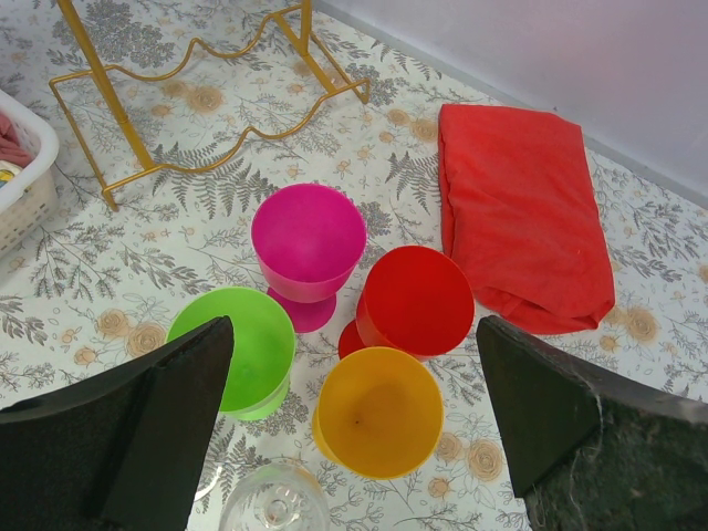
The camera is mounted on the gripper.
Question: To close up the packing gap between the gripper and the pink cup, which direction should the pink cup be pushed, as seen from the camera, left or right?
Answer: right

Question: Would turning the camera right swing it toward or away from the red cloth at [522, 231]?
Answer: toward

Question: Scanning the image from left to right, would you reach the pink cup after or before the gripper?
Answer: before

